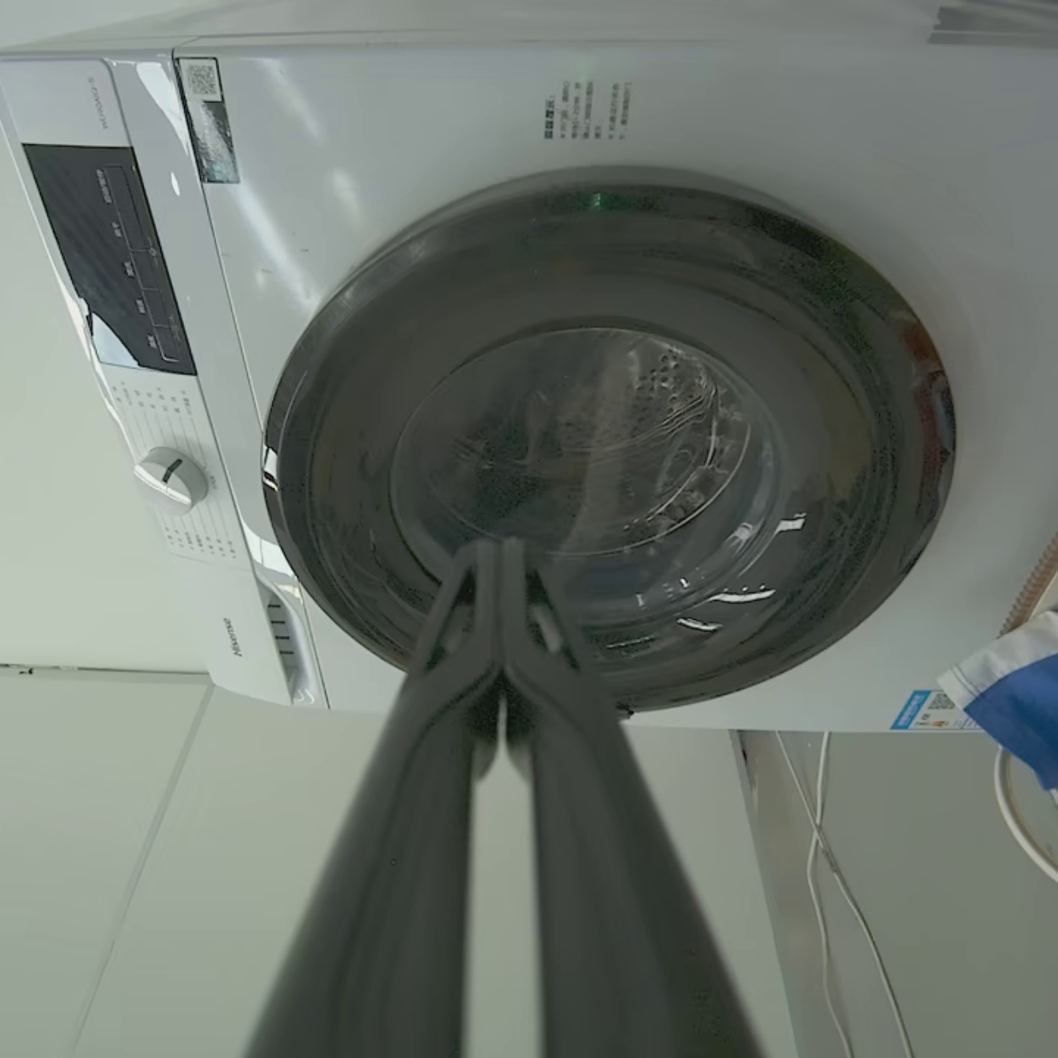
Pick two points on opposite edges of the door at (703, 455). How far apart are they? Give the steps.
Actual span ≈ 45.3 cm
Edges: (285, 366), (942, 506)
Apparent span = √((942 − 285)² + (506 − 366)²) = 672 px
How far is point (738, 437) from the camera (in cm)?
55.8
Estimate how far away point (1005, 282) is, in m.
0.44
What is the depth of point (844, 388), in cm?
45.2
